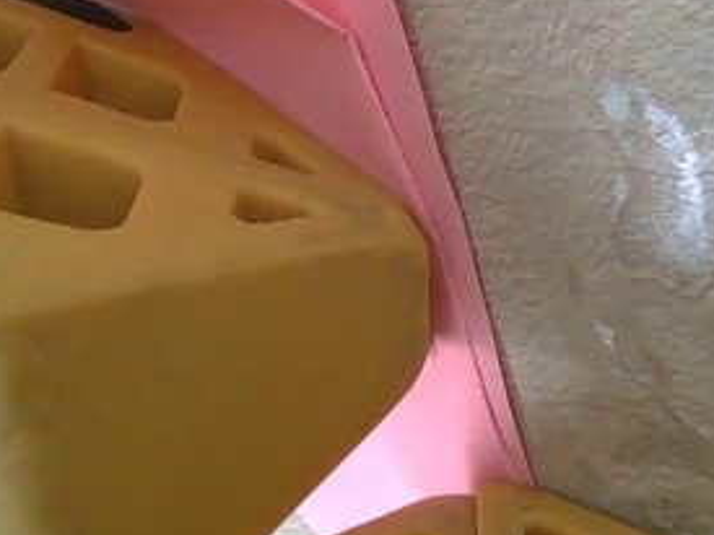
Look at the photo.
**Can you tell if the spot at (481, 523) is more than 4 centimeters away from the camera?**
Yes

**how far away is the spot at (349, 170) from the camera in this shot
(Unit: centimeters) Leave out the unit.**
8.5

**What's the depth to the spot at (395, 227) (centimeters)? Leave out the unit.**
8.0

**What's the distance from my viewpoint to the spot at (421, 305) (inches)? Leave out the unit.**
3.3

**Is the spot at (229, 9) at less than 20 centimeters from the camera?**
Yes

